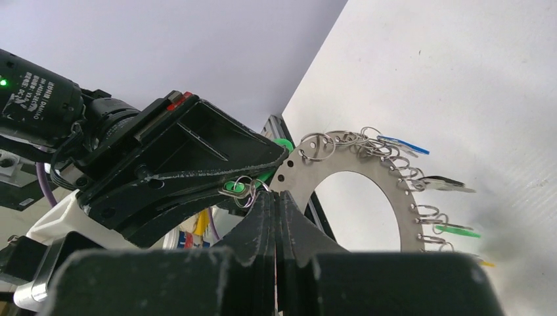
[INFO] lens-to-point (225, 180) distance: 0.171 m
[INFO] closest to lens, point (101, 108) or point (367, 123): point (101, 108)
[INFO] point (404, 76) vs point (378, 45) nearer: point (404, 76)
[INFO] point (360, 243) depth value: 0.381 m
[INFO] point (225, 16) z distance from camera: 0.625 m
